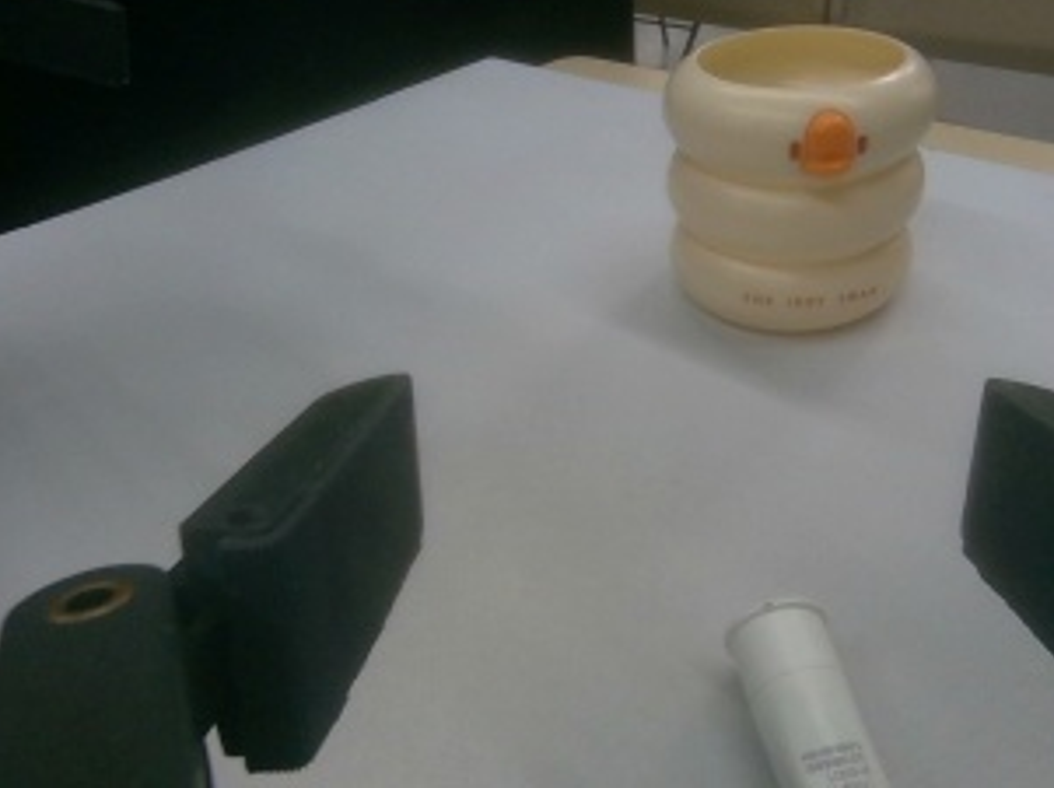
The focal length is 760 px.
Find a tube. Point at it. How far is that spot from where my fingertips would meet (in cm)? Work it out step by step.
Where the fingertips would meet: at (682, 411), depth ≈ 11.2 cm
Tube: at (803, 695), depth ≈ 17.1 cm
Ahead = object depth − fingertip depth = 17.1 − 11.2 = 5.9 cm
Right of the fingertips ≈ 3.2 cm
Down from the fingertips ≈ 6.7 cm
Straight-line distance = √(ahead² + right² + down²) = √(5.9² + 3.2² + 6.7²) = 9.5 cm
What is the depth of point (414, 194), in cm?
45.5
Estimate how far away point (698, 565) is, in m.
0.23
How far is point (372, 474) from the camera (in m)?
0.08
